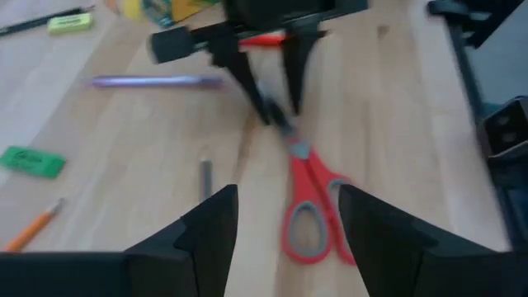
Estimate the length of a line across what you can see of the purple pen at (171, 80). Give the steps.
True span ≈ 13.4 cm
Opposite edges: (92, 80), (222, 81)
Apparent span = √((222 − 92)² + (81 − 80)²) = 130 px
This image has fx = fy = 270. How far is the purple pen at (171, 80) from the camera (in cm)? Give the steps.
Depth = focal length × true span / apparent span = 270 × 13.4 / 130 = 27.8 cm
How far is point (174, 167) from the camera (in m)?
0.236
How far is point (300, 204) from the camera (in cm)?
21.7
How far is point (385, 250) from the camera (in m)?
0.073
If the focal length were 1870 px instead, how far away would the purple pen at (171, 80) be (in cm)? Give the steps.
Depth = focal length × true span / apparent span = 1870 × 13.4 / 130 = 192.8 cm
